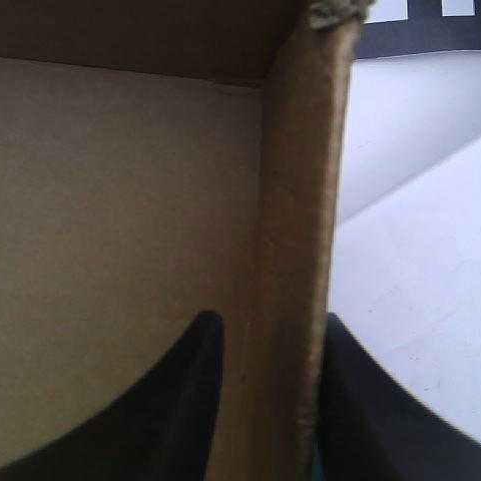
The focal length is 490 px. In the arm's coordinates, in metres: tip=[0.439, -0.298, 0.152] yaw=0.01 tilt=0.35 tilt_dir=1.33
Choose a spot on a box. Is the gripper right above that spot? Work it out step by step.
Box: at (141, 147)
Going straight down, the gripper lands at: (250, 298)
Error right in the image ~ -0.040 m
Error up in the image ~ 0.054 m
Image right, in the arm's axes = (cos(yaw), sin(yaw)) = (cos(0.01), sin(0.01)) = (1.000, 0.010)
Image up, in the arm's axes = (-sin(yaw), cos(yaw)) = (-0.010, 1.000)
Move = error right * image right + error up * image up = -0.040 * (1.000, 0.010) + 0.054 * (-0.010, 1.000) = (-0.041, 0.054) m
Target = tip + move = (0.439, -0.298) + (-0.041, 0.054) = (0.398, -0.244) m
Length of the move = sqrt((-0.041)**2 + 0.054**2) = 0.068 m
Lined up (within 0.02 m)? 0.068 >= 0.02, so no
